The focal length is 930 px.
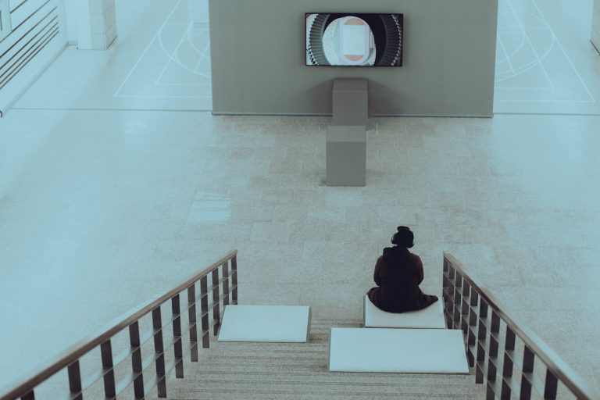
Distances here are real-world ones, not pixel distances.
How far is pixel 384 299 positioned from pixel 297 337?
88 centimetres

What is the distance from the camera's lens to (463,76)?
16125 millimetres

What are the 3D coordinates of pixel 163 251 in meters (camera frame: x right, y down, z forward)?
(-1.71, 0.65, 11.66)

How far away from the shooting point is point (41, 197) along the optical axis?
13219 mm

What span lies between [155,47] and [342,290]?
36.1 feet

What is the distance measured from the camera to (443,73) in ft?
52.9

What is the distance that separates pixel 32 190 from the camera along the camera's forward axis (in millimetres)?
13438

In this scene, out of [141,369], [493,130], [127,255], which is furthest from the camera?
[493,130]

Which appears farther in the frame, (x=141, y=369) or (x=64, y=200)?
(x=64, y=200)

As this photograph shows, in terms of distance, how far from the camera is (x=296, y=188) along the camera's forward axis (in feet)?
44.0

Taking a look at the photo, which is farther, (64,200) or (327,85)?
(327,85)

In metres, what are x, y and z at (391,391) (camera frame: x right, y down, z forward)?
(0.63, 1.31, 6.34)

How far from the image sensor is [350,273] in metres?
11.1

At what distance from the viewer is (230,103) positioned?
1652 cm

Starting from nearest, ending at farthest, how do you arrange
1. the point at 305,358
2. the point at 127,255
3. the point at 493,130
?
the point at 305,358 < the point at 127,255 < the point at 493,130

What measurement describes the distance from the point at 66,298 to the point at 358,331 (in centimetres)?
450

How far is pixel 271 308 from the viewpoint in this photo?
28.7 feet

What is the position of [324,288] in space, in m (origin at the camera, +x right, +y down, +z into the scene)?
(0.29, 1.03, 10.74)

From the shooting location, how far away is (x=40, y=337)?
974 cm

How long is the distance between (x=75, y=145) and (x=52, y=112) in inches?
71.2

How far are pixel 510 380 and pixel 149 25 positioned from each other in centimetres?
1763

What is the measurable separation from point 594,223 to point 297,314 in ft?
17.4
